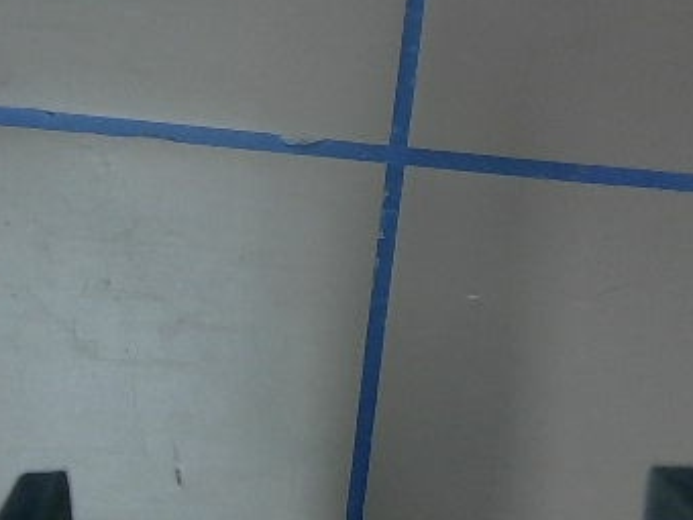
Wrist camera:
**Question:** Give the depth of the surface at (691, 15) relative to the camera.
**Answer:** 53.2 centimeters

**Question:** Give the depth of the surface at (555, 170) relative to the camera.
**Answer:** 53.2 centimeters

**Question:** Give the depth of the surface at (687, 41) relative to the camera.
**Answer:** 53.3 centimeters

**Question:** Give the depth of the surface at (102, 162) relative to the camera.
**Answer:** 51.1 centimeters

